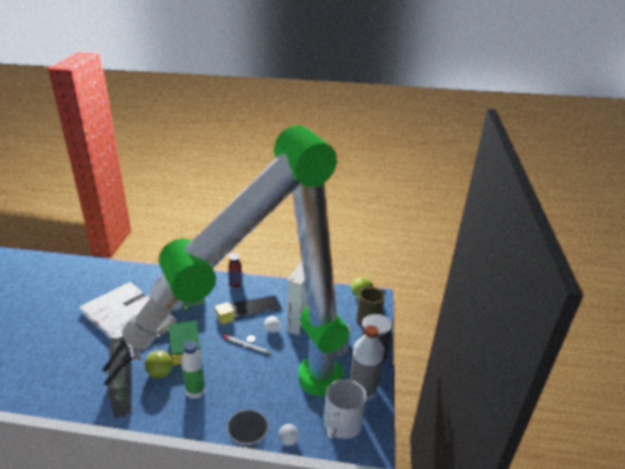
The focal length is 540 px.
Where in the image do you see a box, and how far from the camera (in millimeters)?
(119, 383), 1137 millimeters

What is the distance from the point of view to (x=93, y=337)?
1.383m

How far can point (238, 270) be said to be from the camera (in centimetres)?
155.8

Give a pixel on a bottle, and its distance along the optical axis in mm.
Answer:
(368, 361), 1183 mm

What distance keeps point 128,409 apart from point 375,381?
56.5 cm

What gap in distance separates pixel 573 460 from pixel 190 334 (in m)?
1.485

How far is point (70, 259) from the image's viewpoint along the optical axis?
1671 mm

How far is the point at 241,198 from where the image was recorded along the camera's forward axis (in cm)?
92.0

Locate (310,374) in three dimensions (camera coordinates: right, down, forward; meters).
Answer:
(-0.005, 0.333, 1.260)

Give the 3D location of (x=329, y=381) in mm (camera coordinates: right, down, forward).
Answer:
(39, 348, 1250)

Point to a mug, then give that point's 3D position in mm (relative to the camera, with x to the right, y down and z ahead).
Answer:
[344, 418], at (68, 392, 1124)

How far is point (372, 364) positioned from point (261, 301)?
450 millimetres

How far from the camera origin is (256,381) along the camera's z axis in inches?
50.50

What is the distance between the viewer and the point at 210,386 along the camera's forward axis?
126.2 cm

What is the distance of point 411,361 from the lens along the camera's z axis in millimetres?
2314

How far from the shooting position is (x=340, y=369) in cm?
128.5

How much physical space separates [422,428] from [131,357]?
1.138 metres

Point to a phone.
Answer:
(255,307)
